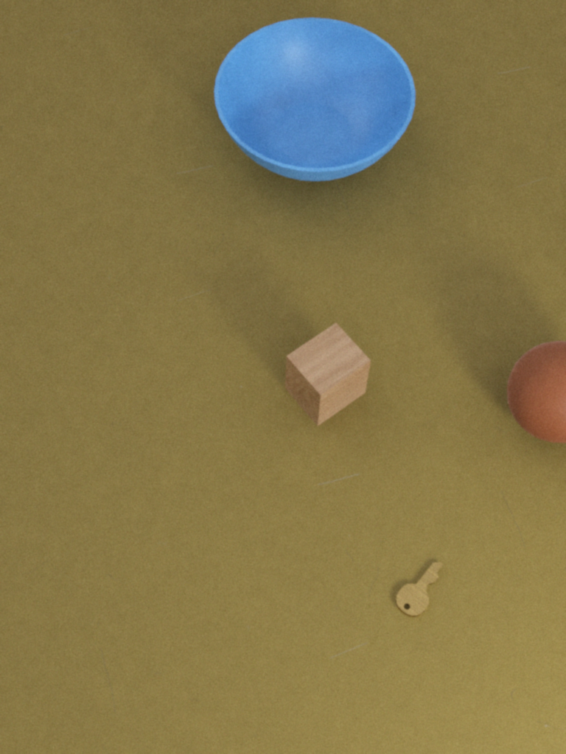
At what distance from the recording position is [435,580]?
2.299 ft

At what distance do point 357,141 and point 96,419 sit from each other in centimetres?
30.0

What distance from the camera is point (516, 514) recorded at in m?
0.725

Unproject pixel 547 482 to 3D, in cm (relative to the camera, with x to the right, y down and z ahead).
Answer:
(17.4, 7.0, 73.6)

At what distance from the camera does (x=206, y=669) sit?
675 millimetres

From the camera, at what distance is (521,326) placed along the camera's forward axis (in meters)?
0.792

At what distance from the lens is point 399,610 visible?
2.279 ft

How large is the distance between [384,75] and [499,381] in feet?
0.854

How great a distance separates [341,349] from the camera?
0.728m

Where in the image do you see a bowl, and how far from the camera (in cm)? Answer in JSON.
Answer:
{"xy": [314, 98], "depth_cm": 88.1}

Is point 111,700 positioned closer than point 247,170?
Yes

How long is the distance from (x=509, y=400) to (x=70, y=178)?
370 mm

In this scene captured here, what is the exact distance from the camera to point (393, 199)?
842 millimetres

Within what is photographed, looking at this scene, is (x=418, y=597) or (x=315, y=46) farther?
(x=315, y=46)

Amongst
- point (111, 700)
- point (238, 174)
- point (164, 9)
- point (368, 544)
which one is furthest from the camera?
point (164, 9)

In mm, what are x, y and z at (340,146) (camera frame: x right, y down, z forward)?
(44, -177, 860)

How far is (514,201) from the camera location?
84.3 centimetres

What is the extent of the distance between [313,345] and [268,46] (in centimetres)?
27.2

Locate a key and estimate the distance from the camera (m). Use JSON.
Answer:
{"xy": [417, 593], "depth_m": 0.696}
